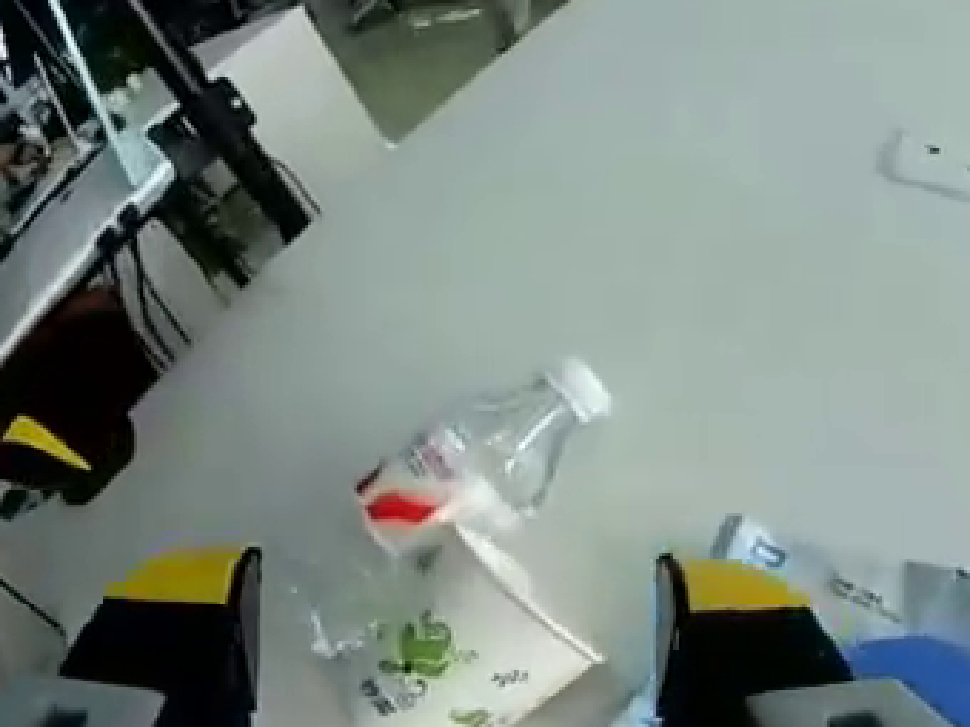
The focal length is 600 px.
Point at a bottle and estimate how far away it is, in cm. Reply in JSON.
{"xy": [483, 468], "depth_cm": 23.0}
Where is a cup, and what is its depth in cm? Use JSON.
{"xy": [457, 668], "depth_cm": 17.0}
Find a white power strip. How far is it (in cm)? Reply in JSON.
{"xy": [914, 158], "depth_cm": 29.0}
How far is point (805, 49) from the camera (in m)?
0.41
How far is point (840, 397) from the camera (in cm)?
22.6
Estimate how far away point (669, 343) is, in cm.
29.3
